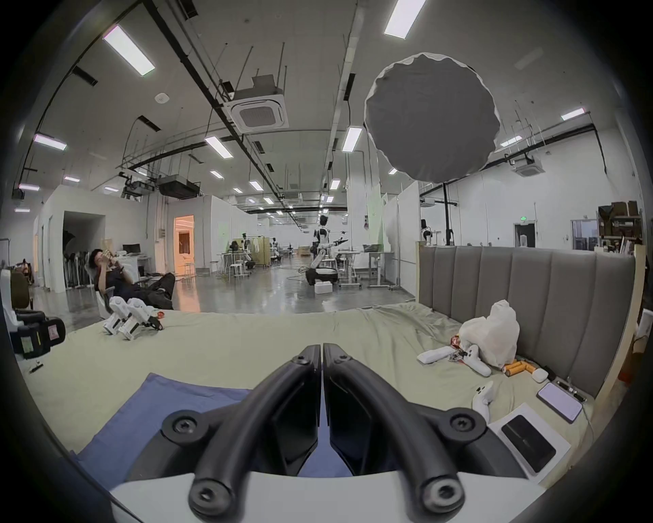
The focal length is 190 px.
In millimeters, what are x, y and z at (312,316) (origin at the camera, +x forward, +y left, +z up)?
(1002, 78, -291)

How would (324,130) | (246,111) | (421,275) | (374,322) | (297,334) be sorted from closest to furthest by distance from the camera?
1. (297,334)
2. (374,322)
3. (421,275)
4. (246,111)
5. (324,130)

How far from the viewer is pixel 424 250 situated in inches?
40.68

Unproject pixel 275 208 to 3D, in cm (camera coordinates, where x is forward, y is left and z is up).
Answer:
(747.5, 206.5, 216.8)

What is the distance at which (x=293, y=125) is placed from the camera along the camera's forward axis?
5169 mm

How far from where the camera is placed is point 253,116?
8.742ft

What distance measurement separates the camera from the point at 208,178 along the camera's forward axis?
6361mm

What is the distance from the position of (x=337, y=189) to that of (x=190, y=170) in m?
5.817

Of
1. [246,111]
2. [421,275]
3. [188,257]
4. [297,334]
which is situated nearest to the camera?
[297,334]

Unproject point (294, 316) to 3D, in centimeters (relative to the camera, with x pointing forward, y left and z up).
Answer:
(101.0, 17.6, -29.4)

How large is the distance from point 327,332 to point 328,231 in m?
3.666

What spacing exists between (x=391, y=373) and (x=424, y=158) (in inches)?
46.36

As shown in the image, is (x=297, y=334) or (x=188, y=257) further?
(x=188, y=257)

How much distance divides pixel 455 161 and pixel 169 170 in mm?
8308

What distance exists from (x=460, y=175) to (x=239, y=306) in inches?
126.88

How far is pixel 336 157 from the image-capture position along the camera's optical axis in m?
6.464

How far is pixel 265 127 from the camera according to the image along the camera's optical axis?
3.088 m

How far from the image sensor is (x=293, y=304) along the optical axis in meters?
2.991

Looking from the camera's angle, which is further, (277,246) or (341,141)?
(277,246)

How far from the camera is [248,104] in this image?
2.316m

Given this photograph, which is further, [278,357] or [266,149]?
[266,149]

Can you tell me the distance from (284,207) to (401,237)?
5.323 metres

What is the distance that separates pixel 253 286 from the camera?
4.333m
